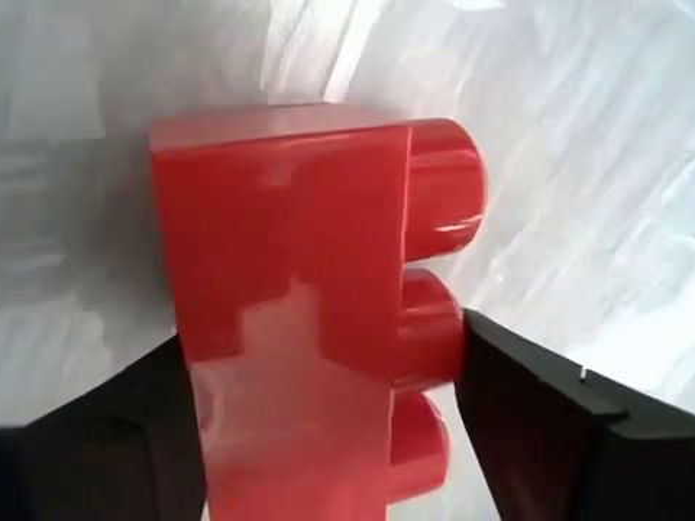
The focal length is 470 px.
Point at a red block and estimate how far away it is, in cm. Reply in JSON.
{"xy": [291, 290], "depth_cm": 8.4}
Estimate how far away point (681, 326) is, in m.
0.164
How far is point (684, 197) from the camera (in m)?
0.143
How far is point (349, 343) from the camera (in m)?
0.090
